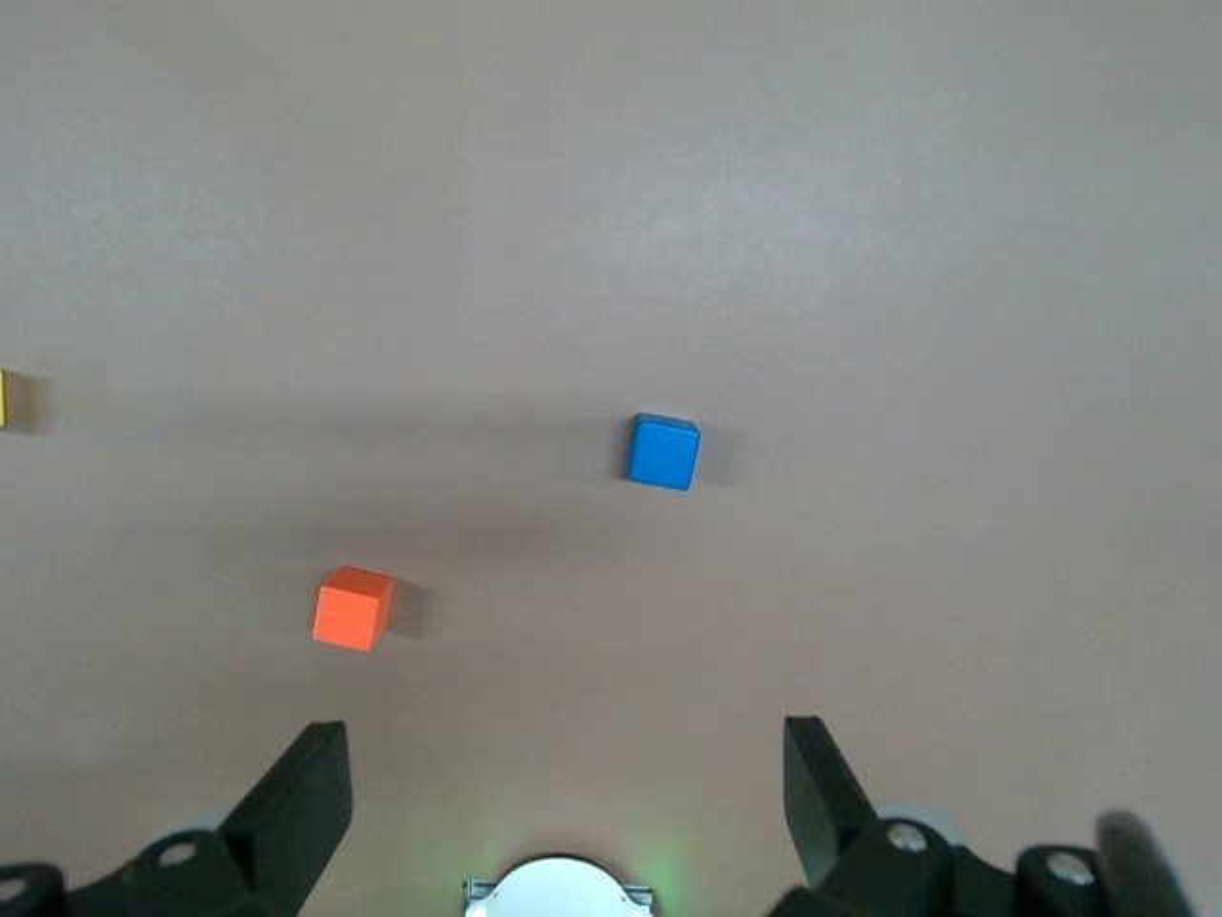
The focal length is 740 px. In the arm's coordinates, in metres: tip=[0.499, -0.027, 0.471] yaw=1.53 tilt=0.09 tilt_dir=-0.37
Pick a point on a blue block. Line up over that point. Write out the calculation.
Blue block: at (669, 440)
Spot straight below the gripper: (613, 419)
Gap right in the image ≈ 0.044 m
Gap up in the image ≈ -0.010 m
Image right, in the arm's axes = (cos(yaw), sin(yaw)) = (cos(1.53), sin(1.53)) = (0.041, 0.999)
Image up, in the arm's axes = (-sin(yaw), cos(yaw)) = (-0.999, 0.041)
Move = gap right × image right + gap up × image up = 0.044 × (0.041, 0.999) + (-0.010) × (-0.999, 0.041) = (0.012, 0.044) m
Goal = tip + move = (0.499, -0.027) + (0.012, 0.044) = (0.511, 0.017) m
Length of the move = √(0.012² + 0.044²) = 0.046 m
Lined up before moving (within 0.02 m)? 0.046 ≥ 0.02, so no
